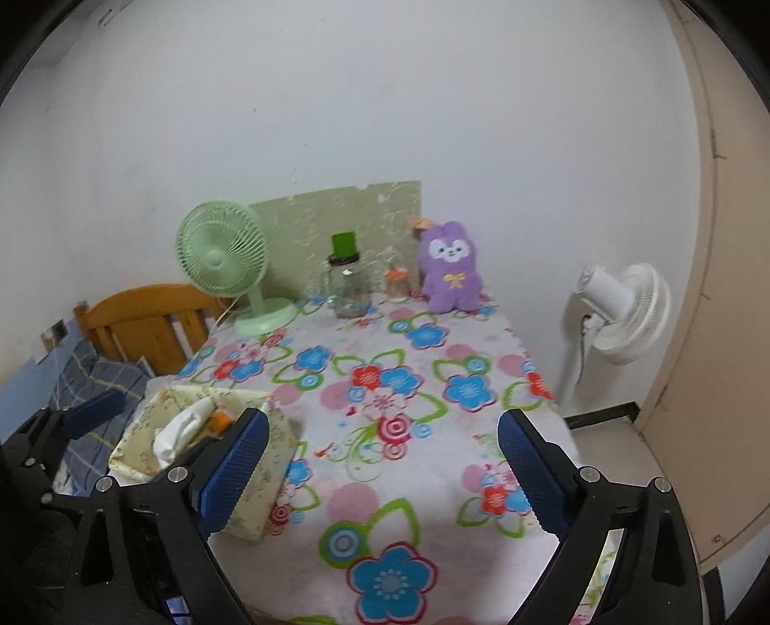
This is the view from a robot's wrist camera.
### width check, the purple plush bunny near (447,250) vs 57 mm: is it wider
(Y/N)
Y

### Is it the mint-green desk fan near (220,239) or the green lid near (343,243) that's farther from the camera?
the green lid

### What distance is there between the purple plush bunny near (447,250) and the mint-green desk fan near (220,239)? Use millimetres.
around 483 mm

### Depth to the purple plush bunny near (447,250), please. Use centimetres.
around 63.9 cm

